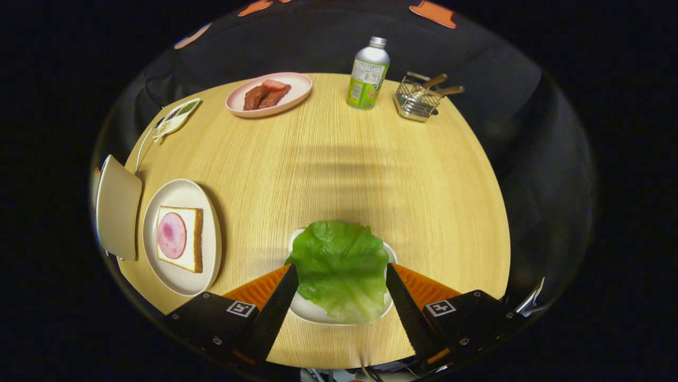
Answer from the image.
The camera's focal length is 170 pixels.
Where along the depth axis is the round wooden table at 339,170, counting from the camera? I need it in centimetres.
about 25.4 centimetres
Where along the depth axis is the green bottle at 368,74, counting from the camera? I need it in centimetres.
about 22.5 centimetres
Where along the depth axis is the spot at 339,79, counting from the camera? I need it in centimetres.
about 39.0 centimetres
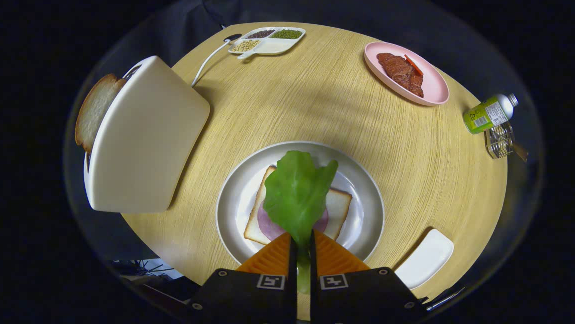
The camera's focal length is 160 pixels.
Where along the depth axis is the round wooden table at 289,104, counting from the camera? I need it in centimetres.
about 24.0 centimetres
Where along the depth axis is the white tray at 426,258, counting from the camera? I need it in centimetres.
about 14.8 centimetres
Where along the depth axis is the spot at 313,77, counting from the camera? I need it in centimetres.
about 25.1 centimetres
